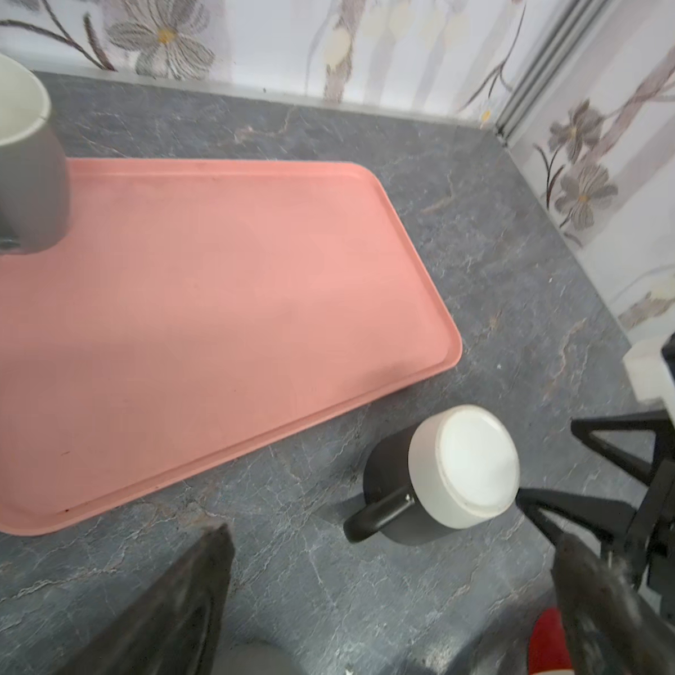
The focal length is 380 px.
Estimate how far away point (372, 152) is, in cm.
51.8
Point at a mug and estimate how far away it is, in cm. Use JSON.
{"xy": [442, 469], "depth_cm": 23.6}
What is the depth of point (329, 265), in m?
0.393
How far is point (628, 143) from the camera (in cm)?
61.2
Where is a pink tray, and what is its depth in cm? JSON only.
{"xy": [232, 305], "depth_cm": 32.8}
